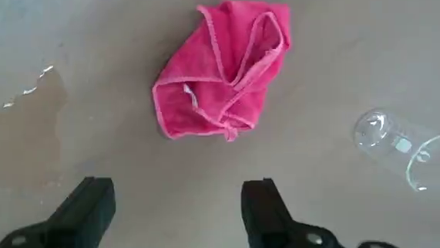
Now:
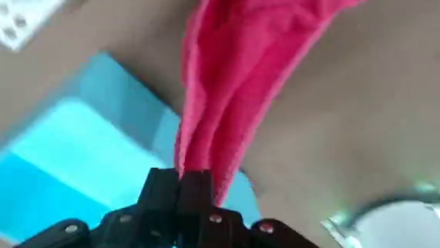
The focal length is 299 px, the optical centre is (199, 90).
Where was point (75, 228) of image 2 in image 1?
on the gripper
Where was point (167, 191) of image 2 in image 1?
on the gripper
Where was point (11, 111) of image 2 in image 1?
out of view
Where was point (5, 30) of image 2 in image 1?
out of view
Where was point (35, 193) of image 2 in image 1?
out of view
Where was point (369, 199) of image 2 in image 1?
out of view
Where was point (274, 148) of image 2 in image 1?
out of view
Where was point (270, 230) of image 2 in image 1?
on the gripper
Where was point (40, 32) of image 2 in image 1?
out of view
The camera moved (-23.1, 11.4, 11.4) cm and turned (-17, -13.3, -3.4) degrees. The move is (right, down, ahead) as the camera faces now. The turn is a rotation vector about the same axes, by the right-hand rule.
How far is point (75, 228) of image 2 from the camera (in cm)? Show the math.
Match in image 1: it moves with the camera, so can't triangulate
Depth ≈ 9.7 cm
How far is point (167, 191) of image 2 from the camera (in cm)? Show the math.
Match in image 1: it moves with the camera, so can't triangulate
Depth ≈ 12.2 cm
